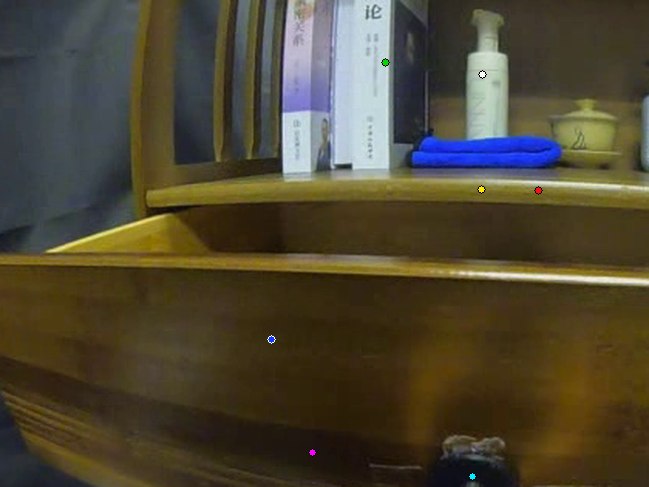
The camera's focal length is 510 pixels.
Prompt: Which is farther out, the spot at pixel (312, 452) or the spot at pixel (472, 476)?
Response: the spot at pixel (312, 452)

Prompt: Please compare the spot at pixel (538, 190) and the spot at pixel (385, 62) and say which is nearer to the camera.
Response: the spot at pixel (538, 190)

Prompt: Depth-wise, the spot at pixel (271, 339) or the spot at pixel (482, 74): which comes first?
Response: the spot at pixel (271, 339)

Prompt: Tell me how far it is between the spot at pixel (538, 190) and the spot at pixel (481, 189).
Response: 3.1 centimetres

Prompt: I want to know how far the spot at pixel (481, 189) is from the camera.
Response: 26.0 centimetres

